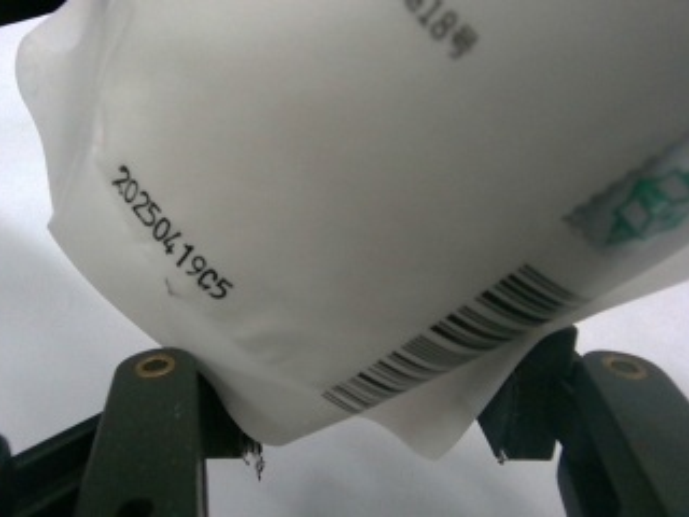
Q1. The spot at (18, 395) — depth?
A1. 0.130 m

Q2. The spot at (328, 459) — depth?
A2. 0.123 m

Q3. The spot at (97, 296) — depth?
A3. 0.157 m

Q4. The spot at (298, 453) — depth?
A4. 0.124 m

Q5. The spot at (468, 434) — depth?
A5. 0.129 m

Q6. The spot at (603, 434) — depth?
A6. 0.062 m

